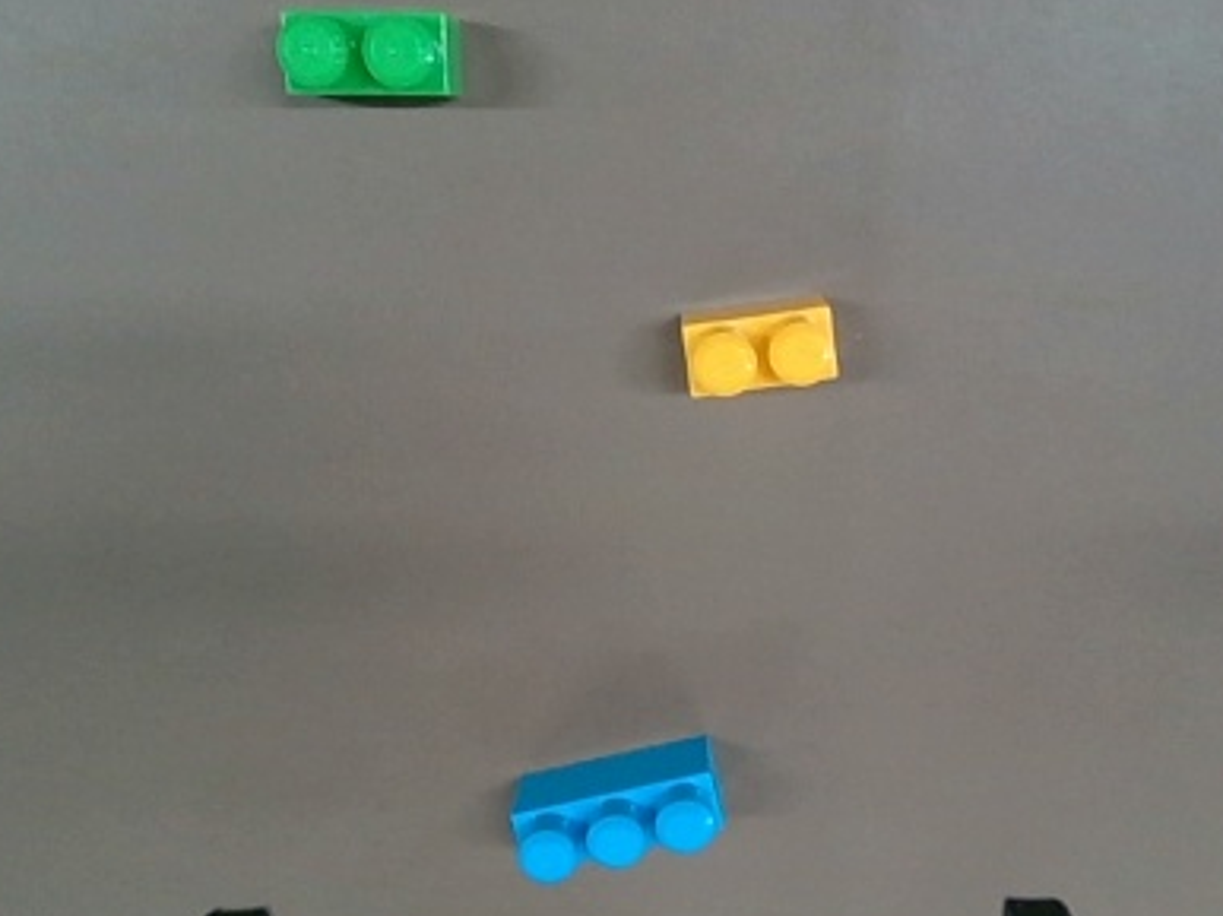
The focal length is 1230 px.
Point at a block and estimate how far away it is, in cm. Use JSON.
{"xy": [603, 806], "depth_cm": 56.4}
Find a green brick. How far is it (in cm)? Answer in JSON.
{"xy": [337, 52], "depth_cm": 46.0}
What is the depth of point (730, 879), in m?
0.626
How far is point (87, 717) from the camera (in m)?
0.583
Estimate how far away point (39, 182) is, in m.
0.513
